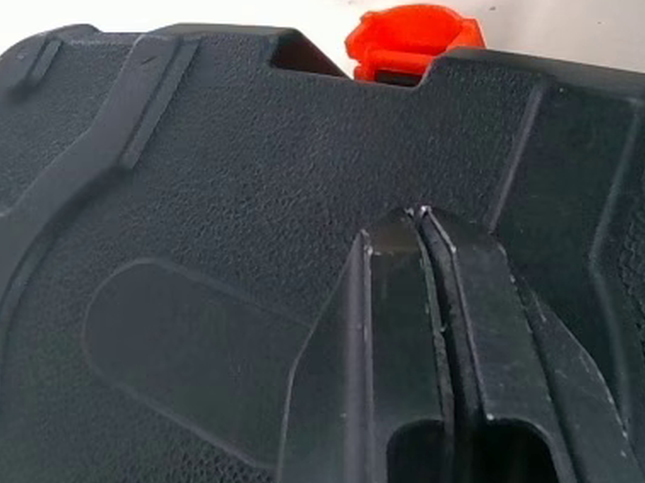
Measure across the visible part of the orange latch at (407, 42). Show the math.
Real span: about 3.0 cm
Opposite edges: (349, 54), (479, 28)
Apparent span = sqrt((479 - 349)^2 + (54 - 28)^2) = 133 px
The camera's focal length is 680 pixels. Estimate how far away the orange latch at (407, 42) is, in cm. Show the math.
Distance = focal length * real span / apparent span = 680 * 3.0 / 133 = 15.3 cm
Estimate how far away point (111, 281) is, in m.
0.129
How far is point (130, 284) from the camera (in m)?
0.126
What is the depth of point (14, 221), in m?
0.149
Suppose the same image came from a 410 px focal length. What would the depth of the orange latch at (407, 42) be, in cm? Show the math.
Distance = focal length * real span / apparent span = 410 * 3.0 / 133 = 9.2 cm
